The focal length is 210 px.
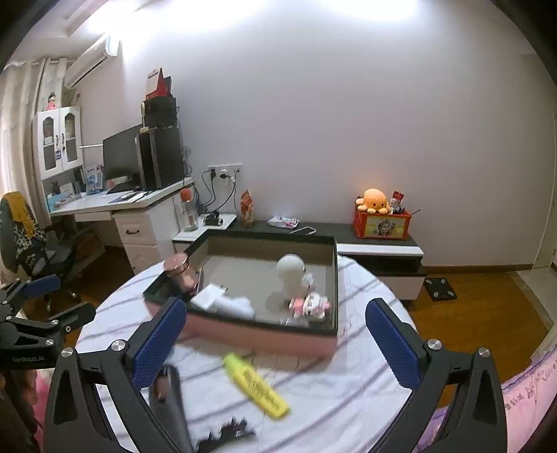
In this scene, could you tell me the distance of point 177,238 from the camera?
3.957 ft

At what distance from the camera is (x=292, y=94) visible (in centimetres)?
107.0

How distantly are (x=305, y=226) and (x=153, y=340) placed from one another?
1.303 metres

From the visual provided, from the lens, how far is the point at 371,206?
1.106m

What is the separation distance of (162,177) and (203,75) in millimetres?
745

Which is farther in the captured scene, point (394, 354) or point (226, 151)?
point (226, 151)

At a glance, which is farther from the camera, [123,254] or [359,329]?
[123,254]

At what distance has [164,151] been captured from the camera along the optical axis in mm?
1094

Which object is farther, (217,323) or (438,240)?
(438,240)

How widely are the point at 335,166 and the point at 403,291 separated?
869mm

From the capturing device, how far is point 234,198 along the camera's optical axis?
142.9cm

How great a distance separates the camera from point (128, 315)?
29.4 cm

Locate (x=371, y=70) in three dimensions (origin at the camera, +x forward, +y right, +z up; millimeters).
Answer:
(902, 592, 1021)

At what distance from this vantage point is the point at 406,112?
97.8 centimetres

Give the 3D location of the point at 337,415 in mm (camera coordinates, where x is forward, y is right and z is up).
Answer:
(163, 66, -186)

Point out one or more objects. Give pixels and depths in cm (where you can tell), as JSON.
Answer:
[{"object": "highlighter", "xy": [256, 385], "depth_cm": 19.8}, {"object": "black toothed clip", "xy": [230, 429]}]

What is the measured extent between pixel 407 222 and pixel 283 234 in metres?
1.006

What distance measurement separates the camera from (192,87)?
1.107 metres
